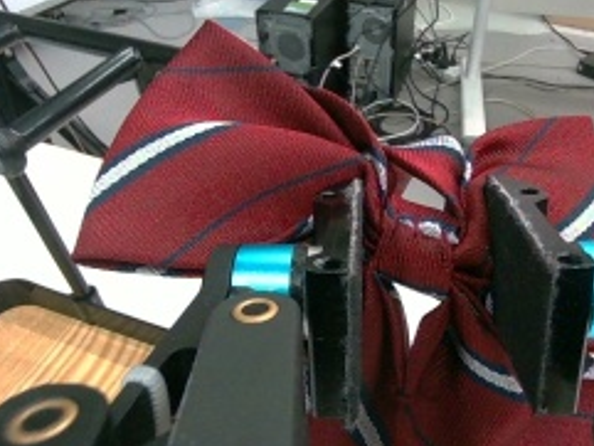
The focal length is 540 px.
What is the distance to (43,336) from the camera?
311mm

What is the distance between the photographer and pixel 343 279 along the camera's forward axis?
71 mm

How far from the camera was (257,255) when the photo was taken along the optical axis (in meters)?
0.08

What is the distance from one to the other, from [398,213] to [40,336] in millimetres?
270

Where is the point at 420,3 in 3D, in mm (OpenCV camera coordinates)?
(550, -981, 2306)

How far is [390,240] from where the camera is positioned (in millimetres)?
94

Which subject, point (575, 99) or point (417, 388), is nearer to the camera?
point (417, 388)

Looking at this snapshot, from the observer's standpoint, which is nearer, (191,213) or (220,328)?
(220,328)

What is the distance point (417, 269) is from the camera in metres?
0.09

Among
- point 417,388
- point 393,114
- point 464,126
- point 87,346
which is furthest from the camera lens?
point 393,114

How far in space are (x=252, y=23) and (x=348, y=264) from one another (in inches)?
89.90

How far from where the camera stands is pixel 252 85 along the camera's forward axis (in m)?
0.11

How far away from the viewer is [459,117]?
1641 millimetres

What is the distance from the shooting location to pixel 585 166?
0.10 m

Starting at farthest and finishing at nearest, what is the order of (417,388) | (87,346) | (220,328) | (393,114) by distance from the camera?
(393,114) > (87,346) > (417,388) > (220,328)

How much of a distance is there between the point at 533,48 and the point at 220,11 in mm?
1308

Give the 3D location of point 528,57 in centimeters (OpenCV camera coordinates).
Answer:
(89.5, -64.0, 195.1)

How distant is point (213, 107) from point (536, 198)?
6.2cm

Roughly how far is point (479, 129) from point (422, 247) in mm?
1511

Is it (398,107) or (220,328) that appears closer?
(220,328)

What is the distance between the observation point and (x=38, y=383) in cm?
29.1

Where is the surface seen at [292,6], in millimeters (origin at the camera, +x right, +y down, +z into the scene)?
(-11, -588, 1442)
